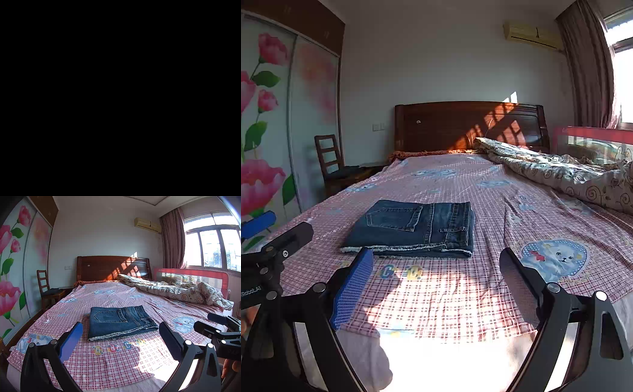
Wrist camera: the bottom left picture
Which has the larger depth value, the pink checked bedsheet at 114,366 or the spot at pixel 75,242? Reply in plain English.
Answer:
The spot at pixel 75,242, it's more distant.
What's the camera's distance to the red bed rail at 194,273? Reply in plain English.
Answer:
It's 42.8 inches away.
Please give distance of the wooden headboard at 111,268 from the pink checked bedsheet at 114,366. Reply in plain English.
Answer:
My estimate is 78.9 inches.
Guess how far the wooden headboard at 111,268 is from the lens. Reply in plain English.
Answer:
Roughly 79.0 inches from the viewpoint.
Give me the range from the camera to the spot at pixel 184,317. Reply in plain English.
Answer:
16.8 inches from the camera.
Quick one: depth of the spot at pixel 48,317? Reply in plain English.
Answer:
Depth: 15.5 inches.
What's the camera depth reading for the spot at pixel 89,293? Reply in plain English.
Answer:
40.7 inches from the camera.
